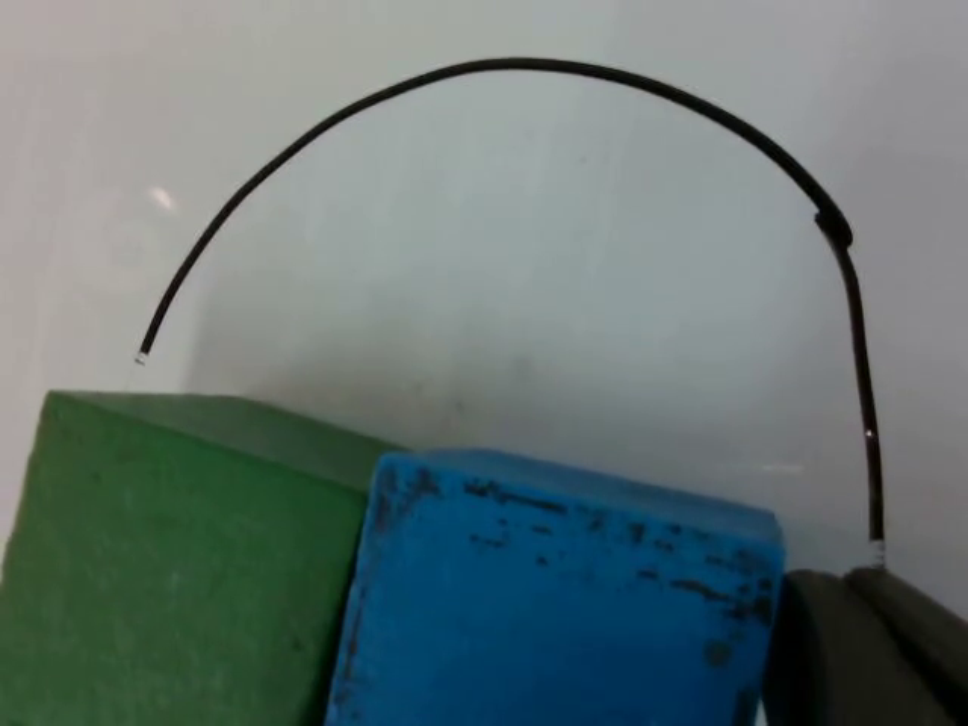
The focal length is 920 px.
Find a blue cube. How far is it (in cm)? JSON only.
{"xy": [530, 593], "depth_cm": 10.7}
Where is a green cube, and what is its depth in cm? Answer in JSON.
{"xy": [183, 548], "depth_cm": 12.2}
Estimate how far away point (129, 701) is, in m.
0.123
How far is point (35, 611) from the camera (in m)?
0.128
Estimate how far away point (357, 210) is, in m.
0.174
